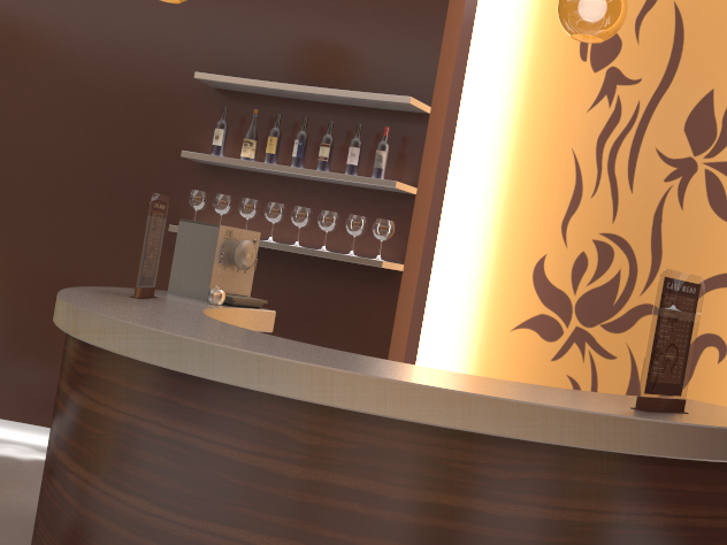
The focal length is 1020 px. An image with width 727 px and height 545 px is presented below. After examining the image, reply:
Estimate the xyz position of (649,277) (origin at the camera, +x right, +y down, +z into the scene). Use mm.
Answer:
(1559, 28, 5470)

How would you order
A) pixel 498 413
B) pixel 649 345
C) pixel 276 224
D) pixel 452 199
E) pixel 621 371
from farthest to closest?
pixel 452 199 → pixel 276 224 → pixel 621 371 → pixel 649 345 → pixel 498 413

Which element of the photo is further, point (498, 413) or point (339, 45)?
point (339, 45)

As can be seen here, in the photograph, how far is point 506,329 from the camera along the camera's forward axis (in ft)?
19.7

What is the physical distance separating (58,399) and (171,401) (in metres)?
0.80

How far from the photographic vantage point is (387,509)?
2.67 metres

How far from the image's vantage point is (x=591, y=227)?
5.72 m

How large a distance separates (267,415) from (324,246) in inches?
114

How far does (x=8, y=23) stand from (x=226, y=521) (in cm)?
441

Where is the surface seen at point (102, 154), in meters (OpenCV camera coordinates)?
(-1.53, -0.70, 6.18)

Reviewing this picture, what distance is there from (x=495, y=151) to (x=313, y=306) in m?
1.48

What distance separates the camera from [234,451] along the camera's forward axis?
2803 millimetres

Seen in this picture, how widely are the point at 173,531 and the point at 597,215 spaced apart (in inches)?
139

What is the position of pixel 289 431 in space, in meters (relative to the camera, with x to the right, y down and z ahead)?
(-0.20, 0.43, 2.74)

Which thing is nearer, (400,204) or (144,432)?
(144,432)

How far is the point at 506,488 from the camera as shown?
2.66 metres

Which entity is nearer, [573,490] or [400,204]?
[573,490]

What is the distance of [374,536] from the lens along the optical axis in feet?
8.78

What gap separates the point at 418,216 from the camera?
220 inches

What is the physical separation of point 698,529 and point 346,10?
3.83 metres

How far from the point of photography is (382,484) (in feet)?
8.77

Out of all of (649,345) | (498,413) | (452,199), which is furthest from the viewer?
(452,199)

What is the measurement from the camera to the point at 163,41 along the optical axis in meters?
6.12
